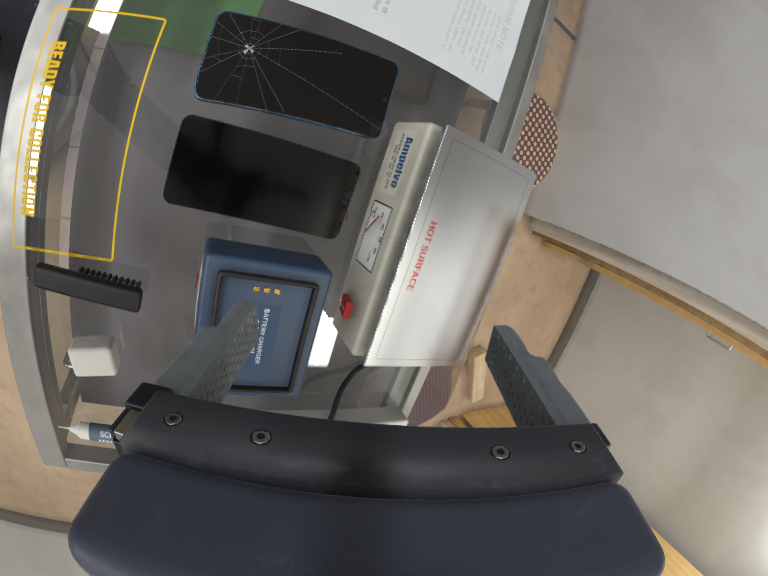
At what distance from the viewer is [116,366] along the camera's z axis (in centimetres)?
24.2

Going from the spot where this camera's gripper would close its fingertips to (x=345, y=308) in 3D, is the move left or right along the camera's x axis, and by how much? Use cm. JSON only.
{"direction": "left", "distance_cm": 2.8}

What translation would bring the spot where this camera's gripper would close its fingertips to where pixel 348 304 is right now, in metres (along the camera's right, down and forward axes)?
(-0.026, -0.007, 0.133)

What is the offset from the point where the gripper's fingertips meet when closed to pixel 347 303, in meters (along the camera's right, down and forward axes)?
(-0.026, -0.008, 0.133)

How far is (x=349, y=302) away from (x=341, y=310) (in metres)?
0.015

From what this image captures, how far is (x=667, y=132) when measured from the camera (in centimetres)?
96.0

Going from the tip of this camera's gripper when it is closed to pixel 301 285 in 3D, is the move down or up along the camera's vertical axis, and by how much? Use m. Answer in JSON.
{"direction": "up", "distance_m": 0.023}

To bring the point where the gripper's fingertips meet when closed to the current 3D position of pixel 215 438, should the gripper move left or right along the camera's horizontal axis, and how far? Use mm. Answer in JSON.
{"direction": "left", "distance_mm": 30}

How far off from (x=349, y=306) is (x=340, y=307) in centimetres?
1.8

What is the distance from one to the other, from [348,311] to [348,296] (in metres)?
0.016

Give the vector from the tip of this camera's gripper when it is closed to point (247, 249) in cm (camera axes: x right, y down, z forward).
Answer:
(-10.0, -5.1, 9.3)

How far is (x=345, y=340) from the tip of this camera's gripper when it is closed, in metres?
0.152

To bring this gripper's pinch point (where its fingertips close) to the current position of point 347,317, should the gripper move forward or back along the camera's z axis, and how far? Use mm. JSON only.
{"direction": "forward", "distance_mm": 137}

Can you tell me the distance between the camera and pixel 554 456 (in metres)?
0.066

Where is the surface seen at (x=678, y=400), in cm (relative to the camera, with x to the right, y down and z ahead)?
(169.6, 64.8, 145.9)

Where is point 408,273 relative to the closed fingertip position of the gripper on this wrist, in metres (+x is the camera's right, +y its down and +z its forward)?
(0.023, -0.032, 0.105)

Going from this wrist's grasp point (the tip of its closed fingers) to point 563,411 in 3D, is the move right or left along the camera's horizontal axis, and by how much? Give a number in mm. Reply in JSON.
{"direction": "right", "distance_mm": 63}

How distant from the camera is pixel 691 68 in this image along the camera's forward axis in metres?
0.820

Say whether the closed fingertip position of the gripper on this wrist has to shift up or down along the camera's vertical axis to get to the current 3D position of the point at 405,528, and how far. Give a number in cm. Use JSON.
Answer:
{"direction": "down", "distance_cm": 1.8}

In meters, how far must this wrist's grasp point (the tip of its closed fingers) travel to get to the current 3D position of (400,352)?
0.141
